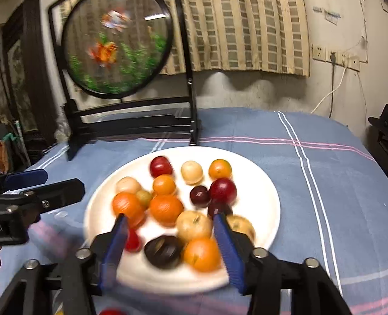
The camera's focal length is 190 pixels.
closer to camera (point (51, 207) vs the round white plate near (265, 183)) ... Point (51, 207).
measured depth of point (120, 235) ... 95 millimetres.
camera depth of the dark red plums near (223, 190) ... 233 millimetres.
